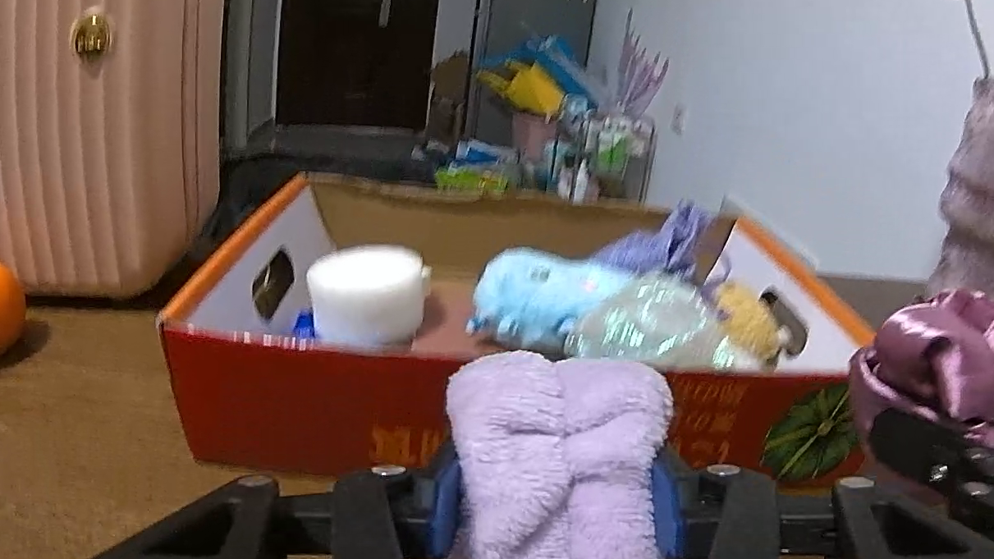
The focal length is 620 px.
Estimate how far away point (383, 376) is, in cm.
21.8
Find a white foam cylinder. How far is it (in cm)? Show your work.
Location: (369, 291)
Opposite edges: (310, 296), (426, 296)
Span in the image = 426 − 310 = 116 px
Actual span ≈ 5.8 cm
Distance from the camera = focal length × actual span / span in the image = 620 × 5.8 / 116 = 31.0 cm
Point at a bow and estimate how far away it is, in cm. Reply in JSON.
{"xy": [956, 353], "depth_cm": 15.3}
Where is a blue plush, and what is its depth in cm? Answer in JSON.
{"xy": [538, 291], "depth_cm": 28.1}
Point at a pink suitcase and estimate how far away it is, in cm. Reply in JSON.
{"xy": [53, 115], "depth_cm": 26.2}
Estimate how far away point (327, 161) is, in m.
1.136
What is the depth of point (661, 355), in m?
0.239
